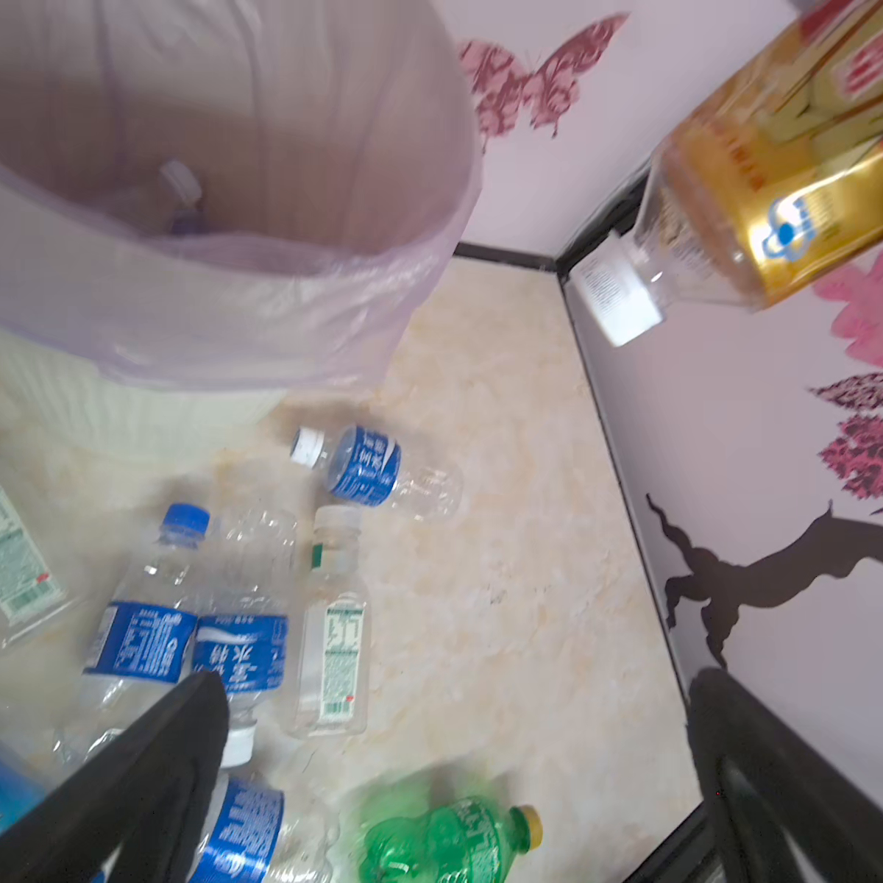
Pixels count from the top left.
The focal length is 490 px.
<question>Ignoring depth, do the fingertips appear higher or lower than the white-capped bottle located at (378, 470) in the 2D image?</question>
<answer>lower</answer>
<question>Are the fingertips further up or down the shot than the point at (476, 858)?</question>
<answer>up</answer>
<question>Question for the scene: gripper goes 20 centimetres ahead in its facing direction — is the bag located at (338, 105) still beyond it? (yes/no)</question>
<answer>yes</answer>
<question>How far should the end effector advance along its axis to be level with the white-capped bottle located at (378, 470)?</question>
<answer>0.312 metres</answer>
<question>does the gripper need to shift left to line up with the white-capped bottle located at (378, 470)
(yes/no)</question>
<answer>yes</answer>
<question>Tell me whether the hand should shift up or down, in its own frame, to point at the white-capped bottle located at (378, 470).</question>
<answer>down</answer>
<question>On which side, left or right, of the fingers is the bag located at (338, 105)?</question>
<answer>left</answer>
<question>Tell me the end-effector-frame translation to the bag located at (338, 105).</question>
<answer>0.074 metres left, 0.117 metres up, 0.338 metres forward</answer>
